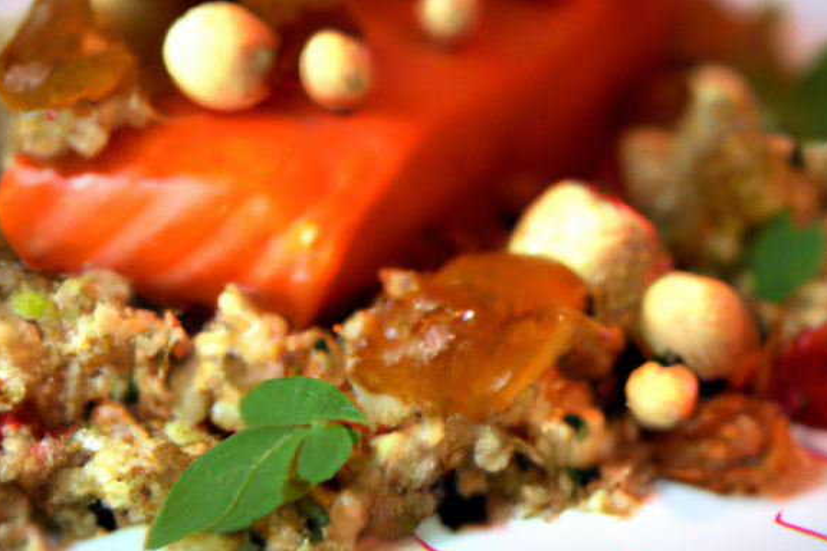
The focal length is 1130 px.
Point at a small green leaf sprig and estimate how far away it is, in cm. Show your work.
Position in the image: (261, 461)
Edges: (145, 547), (344, 397)
Size in pixels = √((344 − 145)² + (547 − 397)²) = 249 px
True size ≈ 2.2 cm
Distance = focal length × true size / size in pixels = 1130 × 2.2 / 249 = 10.0 cm
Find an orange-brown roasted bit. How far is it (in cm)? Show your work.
Position in the image: (472, 333)
Edges: (348, 358), (616, 333)
Size in pixels = √((616 − 348)² + (358 − 333)²) = 269 px
True size ≈ 2.5 cm
Distance = focal length × true size / size in pixels = 1130 × 2.5 / 269 = 10.5 cm
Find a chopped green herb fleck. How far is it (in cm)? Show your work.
Position in the image: (786, 256)
Edges: (755, 294), (814, 222)
Size in pixels = √((814 − 755)² + (294 − 222)²) = 93 px
True size ≈ 1.0 cm
Distance = focal length × true size / size in pixels = 1130 × 1.0 / 93 = 12.2 cm
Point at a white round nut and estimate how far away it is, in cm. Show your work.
Position in the image: (594, 246)
Edges: (534, 202), (647, 285)
Size in pixels = √((647 − 534)² + (285 − 202)²) = 140 px
True size ≈ 1.5 cm
Distance = focal length × true size / size in pixels = 1130 × 1.5 / 140 = 12.1 cm
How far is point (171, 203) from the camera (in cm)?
11.5
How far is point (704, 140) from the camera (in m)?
0.136
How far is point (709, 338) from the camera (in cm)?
11.2
